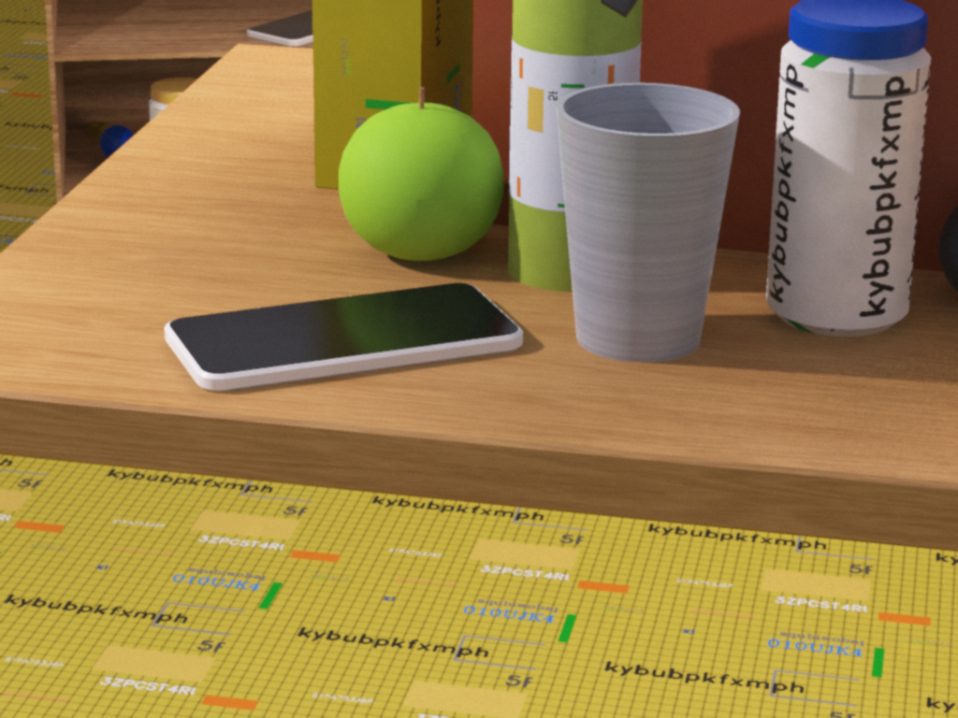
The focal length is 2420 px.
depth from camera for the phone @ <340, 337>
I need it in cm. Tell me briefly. Roughly 106.6cm.
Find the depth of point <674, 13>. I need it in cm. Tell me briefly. Close to 116.4cm.
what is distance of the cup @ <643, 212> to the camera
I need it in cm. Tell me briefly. Approximately 103.0cm.
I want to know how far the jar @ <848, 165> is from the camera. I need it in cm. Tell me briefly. Roughly 105.9cm.
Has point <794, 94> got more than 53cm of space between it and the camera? yes
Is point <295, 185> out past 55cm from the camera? yes
